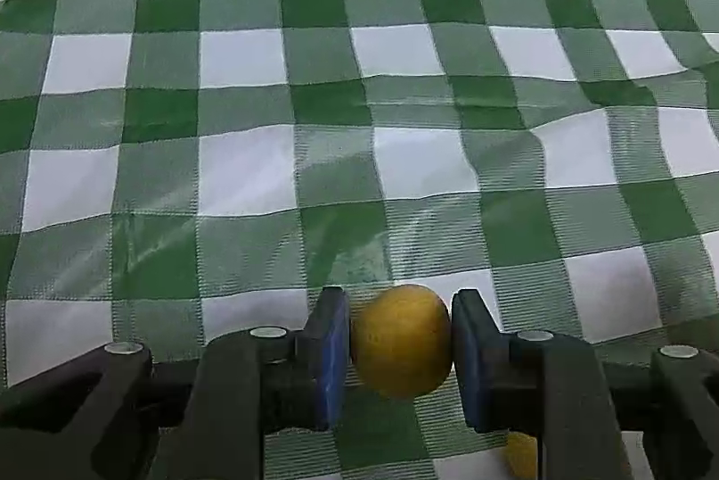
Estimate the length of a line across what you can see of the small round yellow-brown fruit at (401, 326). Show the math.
Actual span ≈ 2.4 cm
Endpoints: (401, 285), (401, 399)
Apparent span = 399 - 285 = 114 px
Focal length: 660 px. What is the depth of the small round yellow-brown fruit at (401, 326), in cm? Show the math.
Distance = focal length · actual span / apparent span = 660 · 2.4 / 114 = 13.9 cm
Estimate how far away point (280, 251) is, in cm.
20.2
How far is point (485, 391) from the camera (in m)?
0.099
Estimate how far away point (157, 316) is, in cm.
18.1
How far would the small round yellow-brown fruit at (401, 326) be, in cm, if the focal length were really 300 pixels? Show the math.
Distance = focal length · actual span / apparent span = 300 · 2.4 / 114 = 6.3 cm
